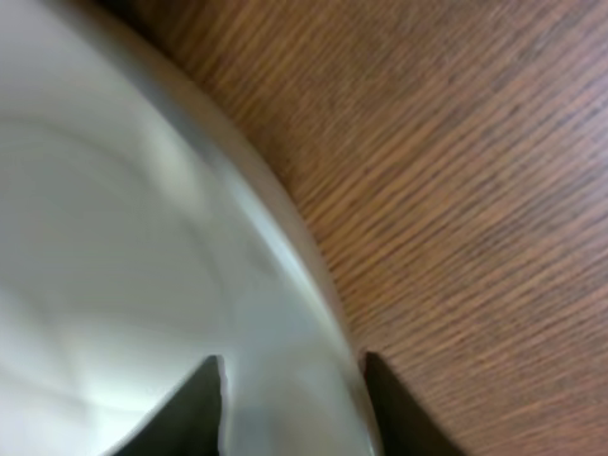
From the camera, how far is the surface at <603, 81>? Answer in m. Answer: 0.075 m
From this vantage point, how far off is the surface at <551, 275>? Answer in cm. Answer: 9.2 cm
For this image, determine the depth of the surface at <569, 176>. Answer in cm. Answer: 8.2 cm
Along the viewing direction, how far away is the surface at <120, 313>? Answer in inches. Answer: 4.4 in
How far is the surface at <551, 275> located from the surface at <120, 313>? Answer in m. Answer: 0.108 m
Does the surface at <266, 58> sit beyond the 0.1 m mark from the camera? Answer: no
